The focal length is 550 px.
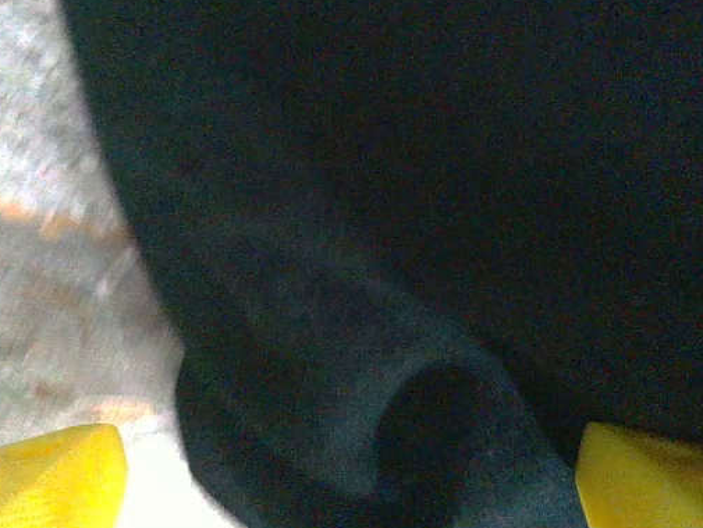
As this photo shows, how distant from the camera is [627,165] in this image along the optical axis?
8.9cm

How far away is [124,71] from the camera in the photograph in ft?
0.307

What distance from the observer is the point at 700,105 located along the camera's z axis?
0.085m

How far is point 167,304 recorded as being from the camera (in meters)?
0.106

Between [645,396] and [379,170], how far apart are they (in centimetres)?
5.9

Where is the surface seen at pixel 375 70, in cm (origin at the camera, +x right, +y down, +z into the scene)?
(0.4, -3.4, 9.6)

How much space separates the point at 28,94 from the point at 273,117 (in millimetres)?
42

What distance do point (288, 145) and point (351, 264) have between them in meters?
0.024

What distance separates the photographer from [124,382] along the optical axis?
107 millimetres

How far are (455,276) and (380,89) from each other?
3.6 cm

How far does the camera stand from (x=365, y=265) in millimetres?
101

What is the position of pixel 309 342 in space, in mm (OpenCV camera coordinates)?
(-8, 14, 100)

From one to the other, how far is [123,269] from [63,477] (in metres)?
0.039

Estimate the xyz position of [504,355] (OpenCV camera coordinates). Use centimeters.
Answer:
(2.7, 1.6, 9.8)

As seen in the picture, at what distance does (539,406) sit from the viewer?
0.321ft

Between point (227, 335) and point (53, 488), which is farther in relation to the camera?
point (227, 335)

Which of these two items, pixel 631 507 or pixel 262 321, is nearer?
pixel 631 507

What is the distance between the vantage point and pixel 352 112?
9.8 cm

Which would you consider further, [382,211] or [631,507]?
[382,211]

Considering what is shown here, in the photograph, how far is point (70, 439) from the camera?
0.272ft

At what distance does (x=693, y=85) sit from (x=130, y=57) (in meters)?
0.093
